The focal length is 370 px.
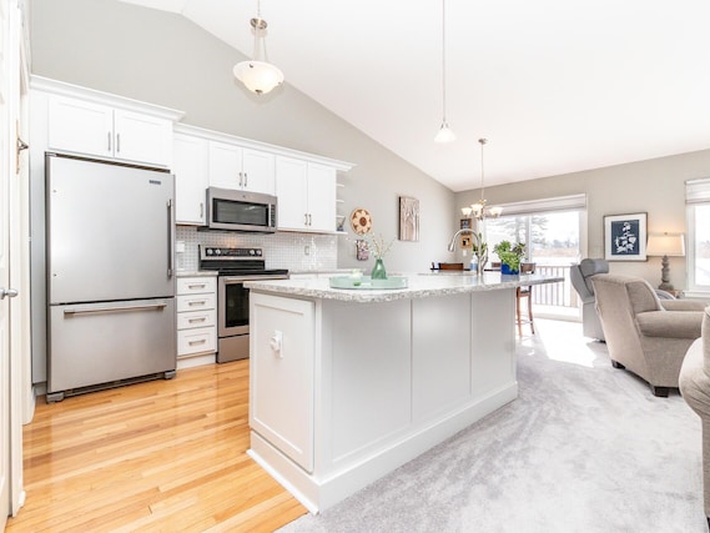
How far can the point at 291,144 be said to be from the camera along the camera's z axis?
4853 mm

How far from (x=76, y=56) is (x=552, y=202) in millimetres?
6423

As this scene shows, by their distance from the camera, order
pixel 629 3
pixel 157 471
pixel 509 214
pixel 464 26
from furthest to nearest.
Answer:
pixel 509 214 > pixel 464 26 > pixel 629 3 > pixel 157 471

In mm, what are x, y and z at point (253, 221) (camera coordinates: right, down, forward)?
(-1084, -484, 4015)

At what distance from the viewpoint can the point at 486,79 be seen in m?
4.01

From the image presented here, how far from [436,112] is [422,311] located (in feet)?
12.4

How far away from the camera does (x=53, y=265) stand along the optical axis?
266cm

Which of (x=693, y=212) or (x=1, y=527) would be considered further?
(x=693, y=212)

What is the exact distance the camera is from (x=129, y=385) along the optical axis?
300 cm

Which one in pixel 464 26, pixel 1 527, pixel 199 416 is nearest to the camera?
pixel 1 527

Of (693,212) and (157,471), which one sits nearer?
(157,471)

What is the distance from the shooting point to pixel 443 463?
1.77 meters

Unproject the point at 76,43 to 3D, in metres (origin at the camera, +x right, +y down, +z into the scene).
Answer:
(-2.48, -1.99, 3.36)

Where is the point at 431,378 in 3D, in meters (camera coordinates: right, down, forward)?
(0.41, 0.60, 1.97)

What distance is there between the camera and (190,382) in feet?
10.1

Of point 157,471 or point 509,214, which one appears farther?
point 509,214

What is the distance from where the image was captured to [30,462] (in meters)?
1.86

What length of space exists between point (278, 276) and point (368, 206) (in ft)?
7.62

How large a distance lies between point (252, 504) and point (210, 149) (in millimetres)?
3321

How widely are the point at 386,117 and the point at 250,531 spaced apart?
16.5ft

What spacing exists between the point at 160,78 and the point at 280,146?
4.45 ft

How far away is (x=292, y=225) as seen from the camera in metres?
4.42

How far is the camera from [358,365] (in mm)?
1614
